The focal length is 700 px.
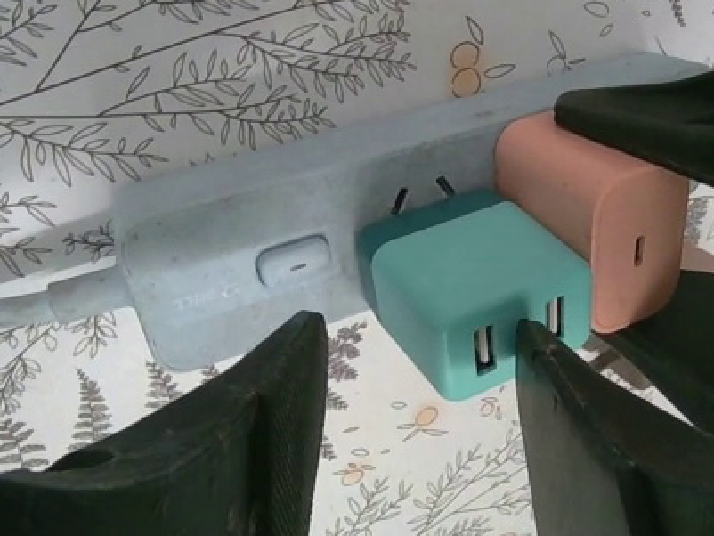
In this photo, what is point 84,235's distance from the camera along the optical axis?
0.180 m

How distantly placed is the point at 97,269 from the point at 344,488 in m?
0.123

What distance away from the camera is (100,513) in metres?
0.051

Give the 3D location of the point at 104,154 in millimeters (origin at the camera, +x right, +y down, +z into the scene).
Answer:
(-61, -28, 172)

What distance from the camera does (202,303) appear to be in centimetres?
16.9

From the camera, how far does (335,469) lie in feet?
0.817

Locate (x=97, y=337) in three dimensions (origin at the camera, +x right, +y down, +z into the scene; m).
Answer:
(-0.069, 0.019, 0.194)

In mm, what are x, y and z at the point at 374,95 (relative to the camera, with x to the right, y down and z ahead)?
(5, -48, 191)

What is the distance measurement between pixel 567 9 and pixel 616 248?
8.7cm

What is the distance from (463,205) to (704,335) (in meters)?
0.067

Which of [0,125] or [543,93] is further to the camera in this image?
[543,93]

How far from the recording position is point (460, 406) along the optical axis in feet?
0.851

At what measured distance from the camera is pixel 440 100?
19.9 cm

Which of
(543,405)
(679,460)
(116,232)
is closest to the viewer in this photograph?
(679,460)

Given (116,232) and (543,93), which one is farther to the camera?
(543,93)

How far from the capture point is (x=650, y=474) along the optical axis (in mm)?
63

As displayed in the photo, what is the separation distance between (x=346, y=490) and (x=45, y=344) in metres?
0.119

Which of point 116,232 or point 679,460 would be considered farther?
point 116,232

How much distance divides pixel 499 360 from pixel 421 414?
11.0 cm

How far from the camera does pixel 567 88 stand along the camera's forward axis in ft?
0.627

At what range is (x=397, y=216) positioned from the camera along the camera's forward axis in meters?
0.177

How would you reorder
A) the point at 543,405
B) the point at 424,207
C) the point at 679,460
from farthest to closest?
the point at 424,207 > the point at 543,405 > the point at 679,460

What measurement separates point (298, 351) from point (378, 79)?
0.095 metres
